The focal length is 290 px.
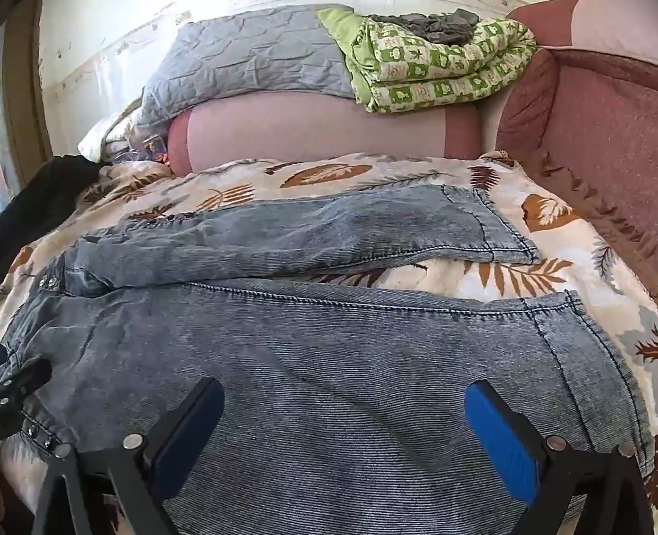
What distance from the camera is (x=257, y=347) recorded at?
7.49 inches

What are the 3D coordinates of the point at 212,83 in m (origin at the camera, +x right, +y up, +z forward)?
(-0.279, 0.440, 0.548)

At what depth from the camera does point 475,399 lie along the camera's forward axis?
9.3 centimetres

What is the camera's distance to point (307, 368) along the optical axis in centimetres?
17.8

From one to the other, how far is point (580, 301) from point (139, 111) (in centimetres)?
94.7

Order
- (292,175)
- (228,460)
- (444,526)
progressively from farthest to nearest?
1. (292,175)
2. (228,460)
3. (444,526)

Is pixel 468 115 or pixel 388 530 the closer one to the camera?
pixel 388 530

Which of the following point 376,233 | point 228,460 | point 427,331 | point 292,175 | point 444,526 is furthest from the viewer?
point 292,175

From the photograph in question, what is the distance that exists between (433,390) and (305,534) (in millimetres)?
111

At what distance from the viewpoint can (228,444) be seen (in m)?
0.138

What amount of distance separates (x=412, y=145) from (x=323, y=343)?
1.757ft

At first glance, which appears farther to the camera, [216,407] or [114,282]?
[114,282]

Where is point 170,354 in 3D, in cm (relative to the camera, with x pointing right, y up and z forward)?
(-12.0, -6.3, 18.8)

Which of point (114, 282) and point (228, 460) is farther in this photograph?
point (114, 282)

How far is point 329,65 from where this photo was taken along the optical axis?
520 mm

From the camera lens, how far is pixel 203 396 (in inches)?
3.41

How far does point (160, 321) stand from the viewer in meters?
0.209

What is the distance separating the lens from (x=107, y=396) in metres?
0.164

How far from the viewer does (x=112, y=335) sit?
8.08 inches

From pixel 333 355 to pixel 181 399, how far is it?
0.109 m

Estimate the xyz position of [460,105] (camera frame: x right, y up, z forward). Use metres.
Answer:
(0.284, 0.367, 0.523)

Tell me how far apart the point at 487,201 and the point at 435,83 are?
31.9 centimetres

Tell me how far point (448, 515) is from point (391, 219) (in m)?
0.258
